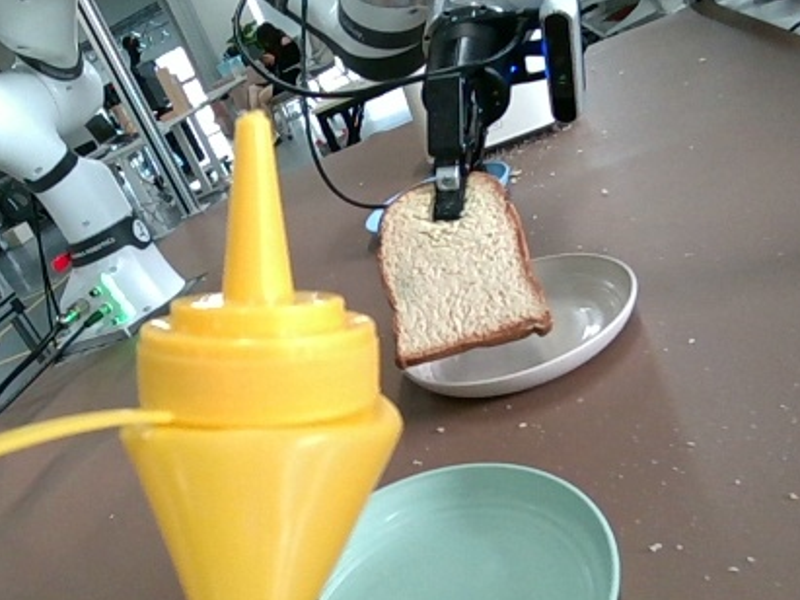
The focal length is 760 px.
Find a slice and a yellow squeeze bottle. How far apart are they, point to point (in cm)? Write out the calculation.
Slice: at (464, 287), depth: about 54.5 cm
Yellow squeeze bottle: at (263, 468), depth: about 10.7 cm
Difference in the image plane: about 12.9 cm
Depth difference = 54.5 - 10.7 = 43.8 cm
Total distance = sqrt(difference in the image plane^2 + depth difference^2) = sqrt(12.9^2 + 43.8^2) = 45.7 cm
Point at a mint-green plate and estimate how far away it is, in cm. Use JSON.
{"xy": [472, 593], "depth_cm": 40.1}
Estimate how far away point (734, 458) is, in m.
0.411
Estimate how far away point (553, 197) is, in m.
0.873
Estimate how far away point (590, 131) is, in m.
1.039
